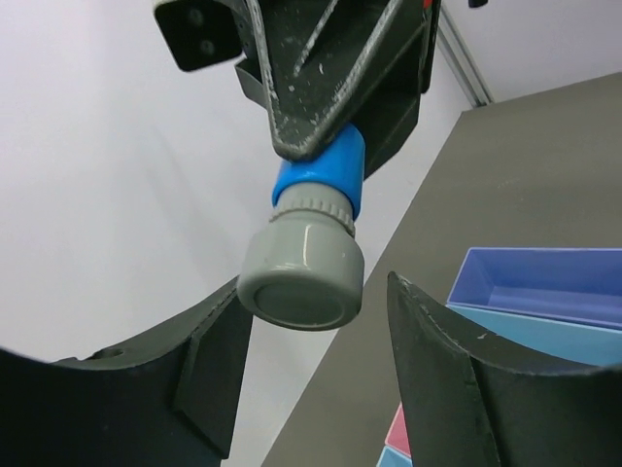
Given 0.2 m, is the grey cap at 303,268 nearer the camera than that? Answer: Yes
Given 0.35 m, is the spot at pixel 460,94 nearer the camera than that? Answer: No
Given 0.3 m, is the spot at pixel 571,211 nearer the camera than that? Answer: No
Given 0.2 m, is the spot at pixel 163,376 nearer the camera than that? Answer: Yes
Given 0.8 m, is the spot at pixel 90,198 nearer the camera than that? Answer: Yes
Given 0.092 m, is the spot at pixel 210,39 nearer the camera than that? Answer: No
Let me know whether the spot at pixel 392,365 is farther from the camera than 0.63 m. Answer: No
